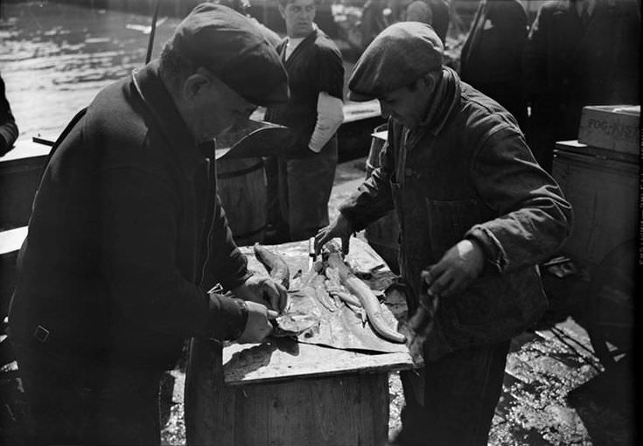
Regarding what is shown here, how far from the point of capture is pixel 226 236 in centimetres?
264

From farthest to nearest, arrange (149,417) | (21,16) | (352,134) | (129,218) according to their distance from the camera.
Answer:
1. (21,16)
2. (352,134)
3. (149,417)
4. (129,218)

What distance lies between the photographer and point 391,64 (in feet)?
7.28

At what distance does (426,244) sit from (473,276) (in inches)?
20.7

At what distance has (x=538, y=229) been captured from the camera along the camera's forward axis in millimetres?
2049

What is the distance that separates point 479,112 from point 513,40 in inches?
175

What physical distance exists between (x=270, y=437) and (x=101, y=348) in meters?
0.70

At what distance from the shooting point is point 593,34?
5.43 m

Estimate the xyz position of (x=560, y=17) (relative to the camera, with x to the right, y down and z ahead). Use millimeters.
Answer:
(2173, -1866, 5617)

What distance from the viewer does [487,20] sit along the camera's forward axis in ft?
20.8

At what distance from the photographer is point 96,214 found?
72.4 inches

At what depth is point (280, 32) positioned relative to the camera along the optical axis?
16.5m

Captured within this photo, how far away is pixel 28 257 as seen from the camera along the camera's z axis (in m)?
2.01

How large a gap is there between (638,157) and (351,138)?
16.4 ft

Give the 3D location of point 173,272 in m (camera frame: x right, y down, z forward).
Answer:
(-0.46, 0.15, 1.92)

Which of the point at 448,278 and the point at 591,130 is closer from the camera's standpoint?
the point at 448,278

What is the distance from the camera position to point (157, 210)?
5.94 feet

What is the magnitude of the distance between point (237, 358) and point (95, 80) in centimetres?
1179

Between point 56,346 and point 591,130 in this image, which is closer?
point 56,346

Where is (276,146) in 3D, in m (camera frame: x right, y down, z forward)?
(-0.34, -0.57, 4.57)

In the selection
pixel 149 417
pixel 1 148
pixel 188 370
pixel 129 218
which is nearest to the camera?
pixel 129 218

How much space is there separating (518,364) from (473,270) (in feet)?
7.47
